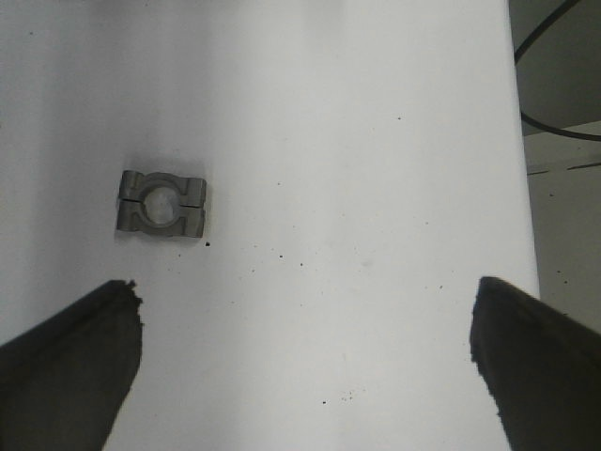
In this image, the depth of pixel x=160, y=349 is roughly 286 millimeters.
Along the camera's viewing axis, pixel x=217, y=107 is 310 millimeters out.
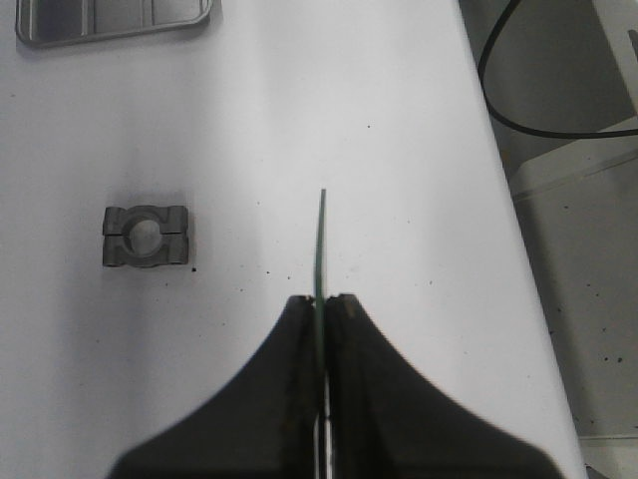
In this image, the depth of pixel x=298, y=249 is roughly 317 millimeters.
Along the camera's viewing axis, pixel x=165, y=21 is 363 millimeters out.
